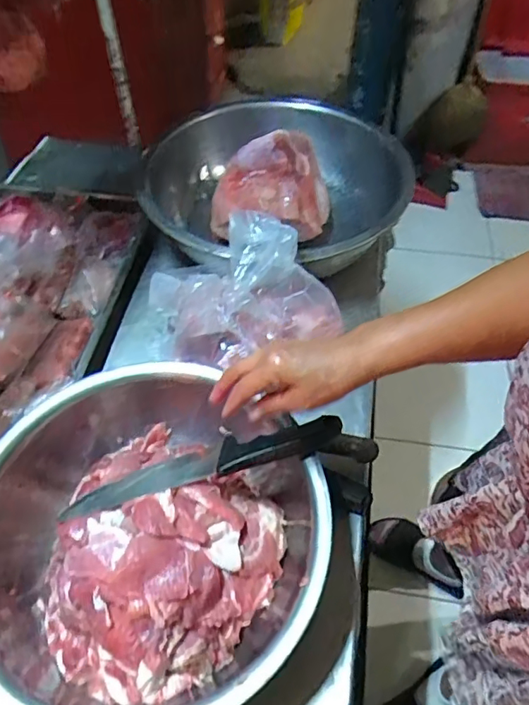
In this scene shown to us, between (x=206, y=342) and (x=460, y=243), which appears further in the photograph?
(x=460, y=243)

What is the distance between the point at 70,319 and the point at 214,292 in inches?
10.78

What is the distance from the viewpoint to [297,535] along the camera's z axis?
0.616m

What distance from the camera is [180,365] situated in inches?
26.04

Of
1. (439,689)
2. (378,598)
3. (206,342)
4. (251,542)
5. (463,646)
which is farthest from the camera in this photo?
(378,598)

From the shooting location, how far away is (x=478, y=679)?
19.84 inches

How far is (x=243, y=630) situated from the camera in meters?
0.566

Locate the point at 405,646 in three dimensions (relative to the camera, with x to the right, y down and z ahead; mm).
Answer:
(298, 620, 1128)

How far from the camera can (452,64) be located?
6.264ft

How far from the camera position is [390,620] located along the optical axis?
3.794ft

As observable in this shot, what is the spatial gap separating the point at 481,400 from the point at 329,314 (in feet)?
2.470

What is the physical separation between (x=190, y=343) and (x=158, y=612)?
32.4 cm

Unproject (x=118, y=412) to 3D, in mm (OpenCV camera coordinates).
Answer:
(-196, 80, 714)

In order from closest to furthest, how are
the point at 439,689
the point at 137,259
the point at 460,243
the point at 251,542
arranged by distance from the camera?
the point at 251,542 < the point at 137,259 < the point at 439,689 < the point at 460,243

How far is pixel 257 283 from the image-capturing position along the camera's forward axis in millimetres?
710

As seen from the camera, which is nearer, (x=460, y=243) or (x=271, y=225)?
(x=271, y=225)

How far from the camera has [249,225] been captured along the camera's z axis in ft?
2.429

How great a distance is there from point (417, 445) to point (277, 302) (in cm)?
85.0

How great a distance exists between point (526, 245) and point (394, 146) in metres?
1.282

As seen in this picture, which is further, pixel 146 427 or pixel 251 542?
pixel 146 427

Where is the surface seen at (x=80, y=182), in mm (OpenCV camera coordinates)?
(-393, -361, 1138)

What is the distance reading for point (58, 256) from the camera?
33.52 inches

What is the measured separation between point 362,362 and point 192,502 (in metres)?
0.243
